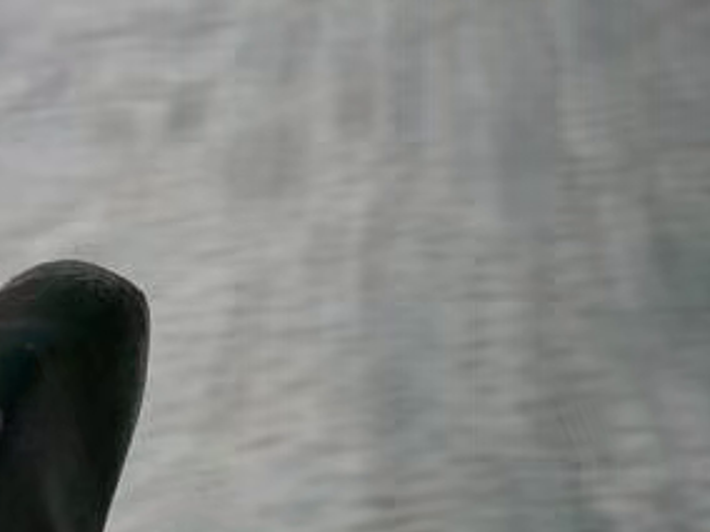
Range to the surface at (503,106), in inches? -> Approximately 24.0 in.
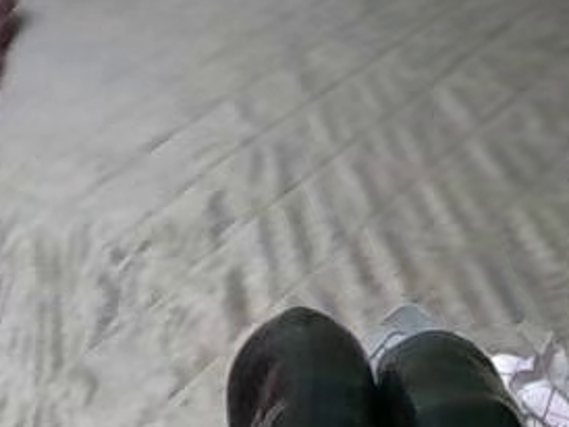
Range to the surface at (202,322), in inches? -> Approximately 25.1 in.
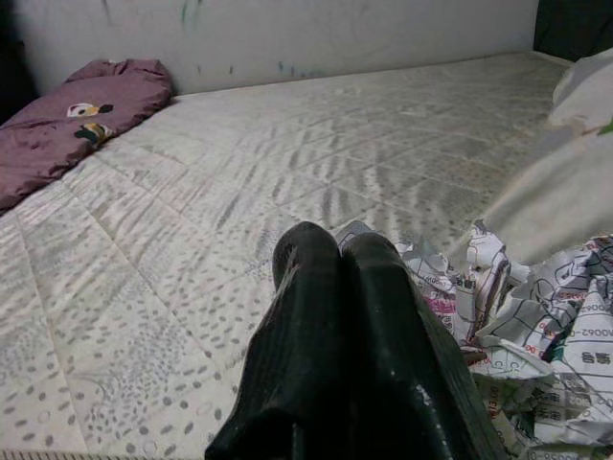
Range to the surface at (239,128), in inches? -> Approximately 35.7 in.
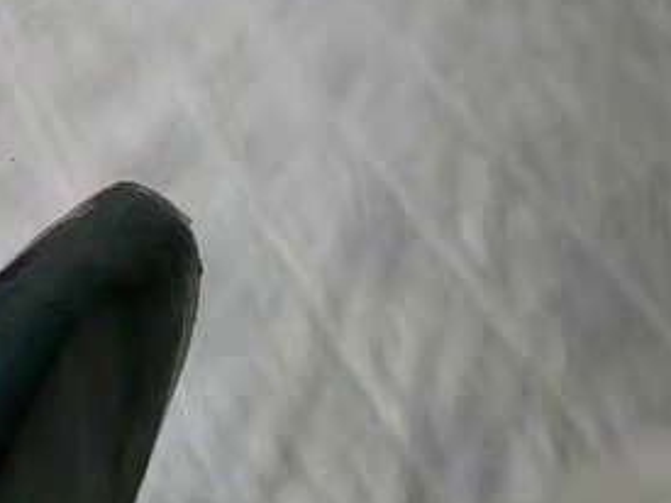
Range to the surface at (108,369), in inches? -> Approximately 3.2 in.
